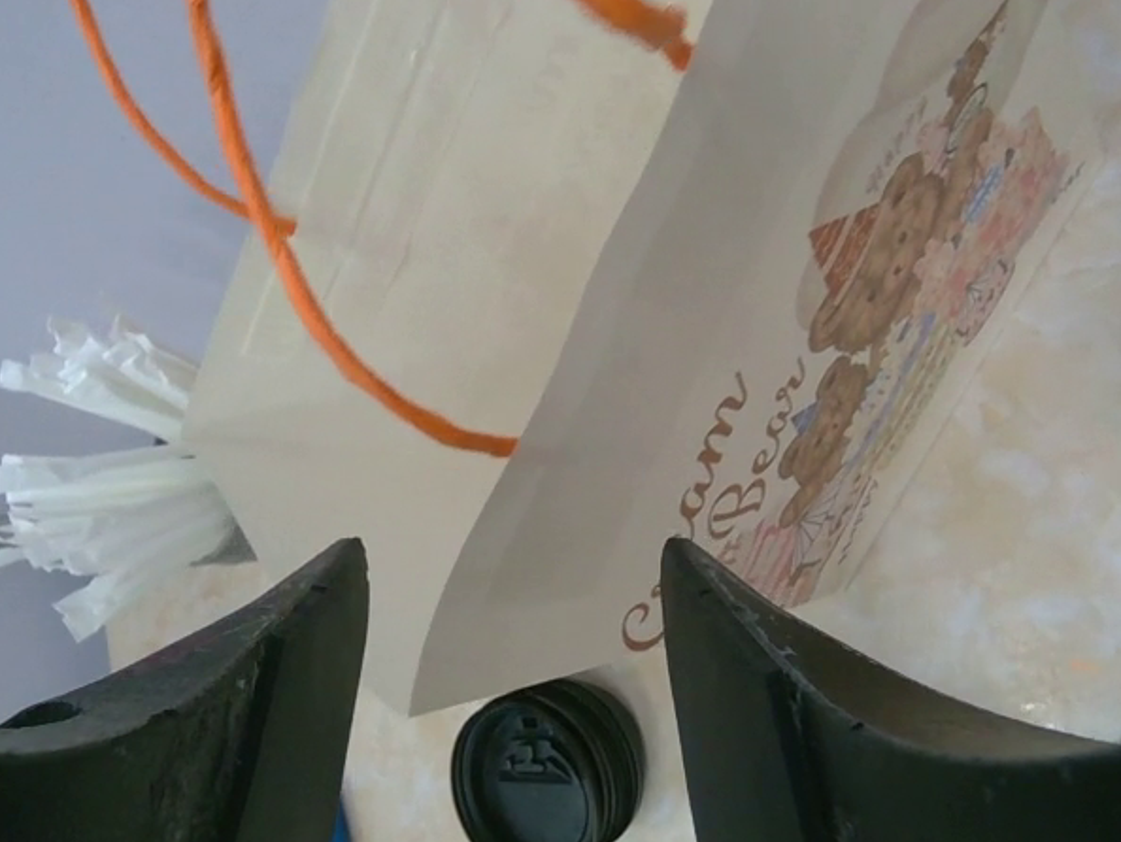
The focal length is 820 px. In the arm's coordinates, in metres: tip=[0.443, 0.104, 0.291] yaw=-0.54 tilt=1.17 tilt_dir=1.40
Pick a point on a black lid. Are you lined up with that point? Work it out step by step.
Black lid: at (550, 742)
Where the gripper would land if lowered vertically: (923, 567)
Offset right in the image ≈ -0.168 m
Offset up in the image ≈ -0.086 m
Image right, in the arm's axes = (cos(yaw), sin(yaw)) = (cos(-0.54), sin(-0.54)) = (0.858, -0.514)
Image up, in the arm's axes = (-sin(yaw), cos(yaw)) = (0.514, 0.858)
Move = offset right × image right + offset up × image up = -0.168 × (0.858, -0.514) + (-0.086) × (0.514, 0.858) = (-0.188, 0.013) m
New position = tip + move = (0.443, 0.104) + (-0.188, 0.013) = (0.255, 0.117) m
Length of the move = √((-0.188)² + 0.013²) = 0.188 m
Lined up (within 0.02 m)? 0.188 ≥ 0.02, so no
